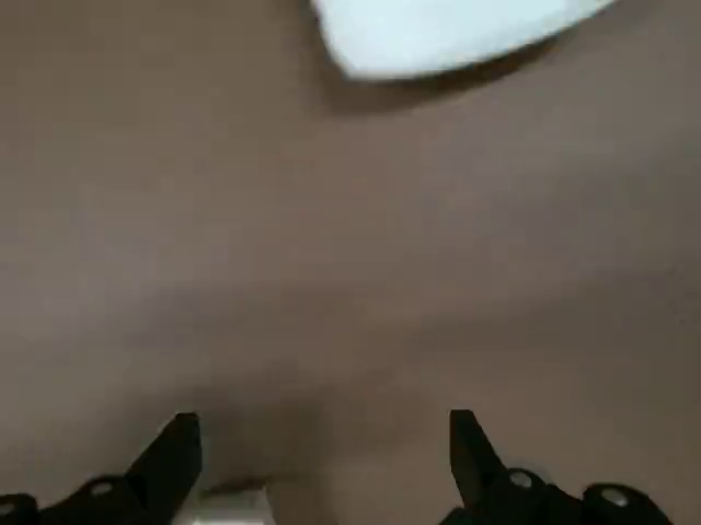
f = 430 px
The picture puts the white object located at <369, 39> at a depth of 0.22 m.
